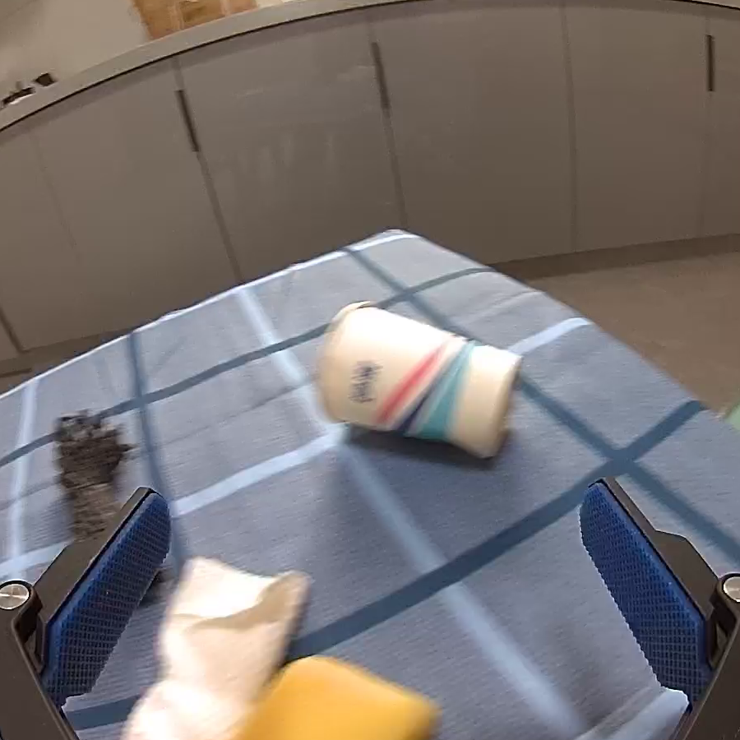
[INFO] true width of the paper cup at (387, 371) (cm): 5.4
[INFO] est. length of the paper cup at (387, 371) (cm): 9.2
